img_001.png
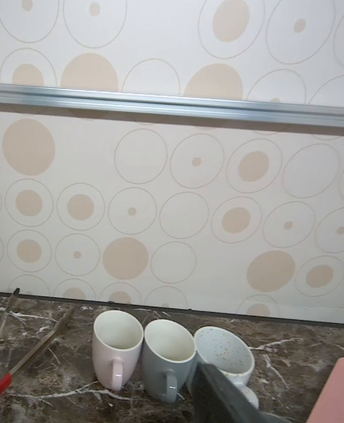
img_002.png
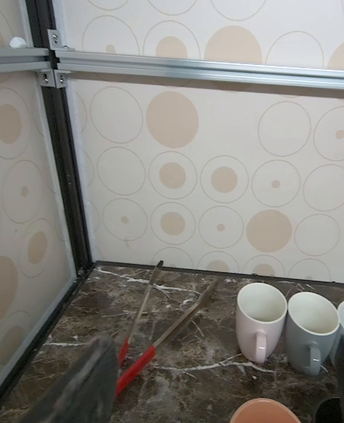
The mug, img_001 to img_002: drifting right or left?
Right.
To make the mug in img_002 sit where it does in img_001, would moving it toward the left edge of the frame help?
Yes.
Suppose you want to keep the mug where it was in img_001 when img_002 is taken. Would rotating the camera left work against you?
Yes.
